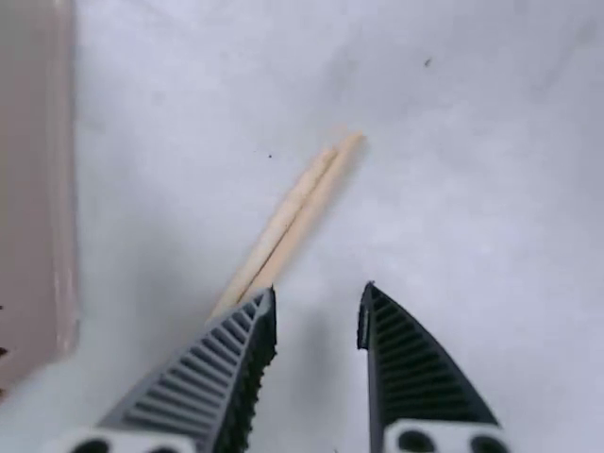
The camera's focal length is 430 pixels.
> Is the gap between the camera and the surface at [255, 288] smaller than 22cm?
Yes.
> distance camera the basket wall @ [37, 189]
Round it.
14cm.
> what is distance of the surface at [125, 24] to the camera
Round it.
14cm.
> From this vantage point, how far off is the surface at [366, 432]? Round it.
17cm.
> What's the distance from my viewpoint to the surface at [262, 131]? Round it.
14cm.
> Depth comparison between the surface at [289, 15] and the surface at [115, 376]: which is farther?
The surface at [115, 376].
